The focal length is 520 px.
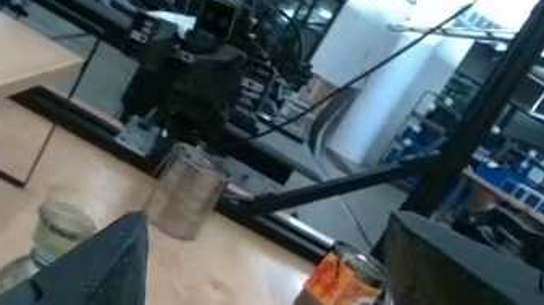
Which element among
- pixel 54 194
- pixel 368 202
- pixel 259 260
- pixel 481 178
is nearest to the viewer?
pixel 54 194

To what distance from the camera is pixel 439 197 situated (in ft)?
2.64

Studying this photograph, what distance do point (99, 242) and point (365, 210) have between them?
5.20 meters

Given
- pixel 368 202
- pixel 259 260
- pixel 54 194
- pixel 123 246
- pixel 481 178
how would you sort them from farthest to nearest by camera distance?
pixel 368 202
pixel 481 178
pixel 259 260
pixel 54 194
pixel 123 246

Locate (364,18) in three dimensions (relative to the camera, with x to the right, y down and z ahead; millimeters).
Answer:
(842, -1251, 4949)

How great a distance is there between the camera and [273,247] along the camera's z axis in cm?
77.3

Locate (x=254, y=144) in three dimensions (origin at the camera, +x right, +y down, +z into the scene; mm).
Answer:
(-39, -17, 1082)

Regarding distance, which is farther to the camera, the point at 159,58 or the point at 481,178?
the point at 481,178

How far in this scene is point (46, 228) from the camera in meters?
0.30

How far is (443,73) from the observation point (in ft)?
16.00

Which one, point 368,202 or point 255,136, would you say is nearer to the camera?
point 255,136

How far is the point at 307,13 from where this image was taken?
4831 millimetres

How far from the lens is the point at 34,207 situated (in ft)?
1.60

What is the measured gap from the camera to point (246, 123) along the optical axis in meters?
1.11

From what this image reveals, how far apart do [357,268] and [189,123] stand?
12.39 inches

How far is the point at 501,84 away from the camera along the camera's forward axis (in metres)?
0.76

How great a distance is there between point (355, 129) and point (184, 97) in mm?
4379

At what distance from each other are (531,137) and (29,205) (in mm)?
5260

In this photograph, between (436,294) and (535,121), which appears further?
(535,121)

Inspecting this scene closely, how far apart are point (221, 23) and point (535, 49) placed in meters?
0.44

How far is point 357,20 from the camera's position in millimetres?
4954

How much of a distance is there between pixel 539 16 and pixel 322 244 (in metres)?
0.45

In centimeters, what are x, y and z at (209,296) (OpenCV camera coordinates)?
(-6.5, 14.7, 53.5)
